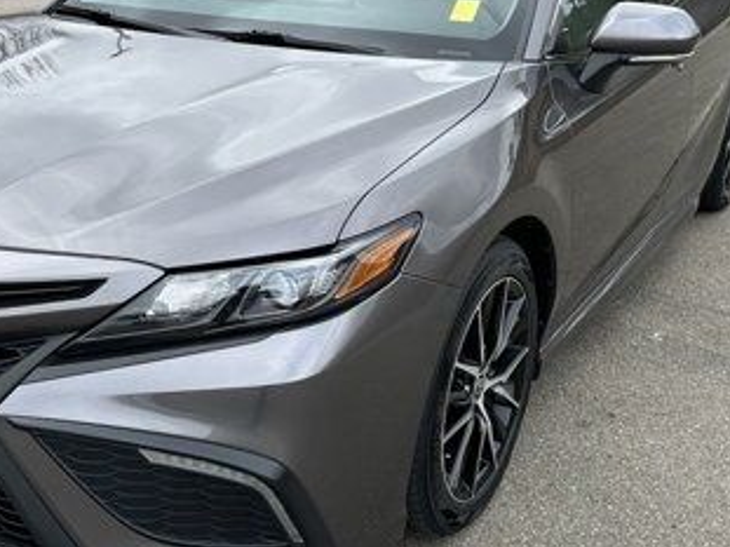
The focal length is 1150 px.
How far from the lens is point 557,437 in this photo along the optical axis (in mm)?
3401

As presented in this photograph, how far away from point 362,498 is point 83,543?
0.54 m

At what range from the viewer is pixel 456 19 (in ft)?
10.3

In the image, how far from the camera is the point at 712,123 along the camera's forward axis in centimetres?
474

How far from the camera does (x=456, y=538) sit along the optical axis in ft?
9.31

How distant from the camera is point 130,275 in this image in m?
2.04

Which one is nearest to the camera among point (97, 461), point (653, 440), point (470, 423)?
point (97, 461)

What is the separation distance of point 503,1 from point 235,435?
1.64 meters

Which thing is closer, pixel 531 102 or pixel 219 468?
pixel 219 468

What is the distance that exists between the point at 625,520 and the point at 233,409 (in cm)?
138

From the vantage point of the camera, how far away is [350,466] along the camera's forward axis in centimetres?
220

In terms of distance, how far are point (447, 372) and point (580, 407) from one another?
1.23m

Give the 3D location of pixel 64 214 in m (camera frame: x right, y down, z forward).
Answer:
(-0.57, -0.11, 2.15)

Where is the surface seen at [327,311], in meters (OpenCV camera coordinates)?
(-0.07, 0.07, 2.12)

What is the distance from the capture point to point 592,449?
3.35m

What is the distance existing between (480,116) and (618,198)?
1023mm

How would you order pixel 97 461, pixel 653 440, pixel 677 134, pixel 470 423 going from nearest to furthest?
pixel 97 461 → pixel 470 423 → pixel 653 440 → pixel 677 134

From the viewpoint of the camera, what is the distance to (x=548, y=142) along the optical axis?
2899 mm

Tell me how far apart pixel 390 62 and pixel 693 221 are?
117 inches

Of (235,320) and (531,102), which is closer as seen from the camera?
(235,320)

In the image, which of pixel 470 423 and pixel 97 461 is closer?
pixel 97 461

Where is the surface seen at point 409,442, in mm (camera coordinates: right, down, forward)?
(89, 343, 2361)

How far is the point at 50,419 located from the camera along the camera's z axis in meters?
1.99
